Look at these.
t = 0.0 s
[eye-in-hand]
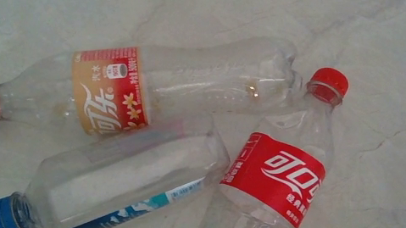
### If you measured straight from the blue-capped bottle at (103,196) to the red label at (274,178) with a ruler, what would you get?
108 mm

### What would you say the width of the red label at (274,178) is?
57 mm

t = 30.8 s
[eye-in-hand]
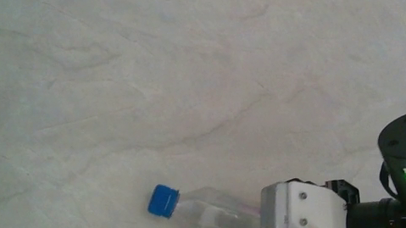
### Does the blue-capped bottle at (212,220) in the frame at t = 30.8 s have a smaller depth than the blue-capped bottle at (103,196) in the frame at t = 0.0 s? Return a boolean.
False

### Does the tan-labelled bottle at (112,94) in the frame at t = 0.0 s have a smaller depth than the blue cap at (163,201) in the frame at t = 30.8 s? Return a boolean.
True

